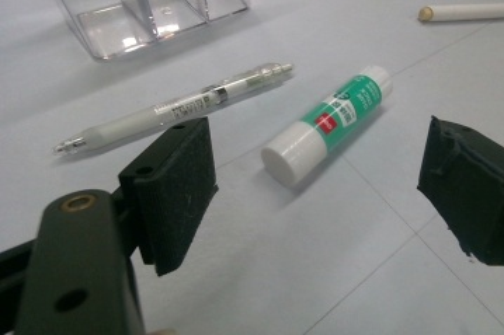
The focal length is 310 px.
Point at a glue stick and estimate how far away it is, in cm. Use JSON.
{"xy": [301, 147], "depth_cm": 15.6}
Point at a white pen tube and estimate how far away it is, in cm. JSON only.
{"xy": [434, 13], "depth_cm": 26.4}
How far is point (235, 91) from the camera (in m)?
0.193
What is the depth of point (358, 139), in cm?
19.2
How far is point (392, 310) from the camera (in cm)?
14.1
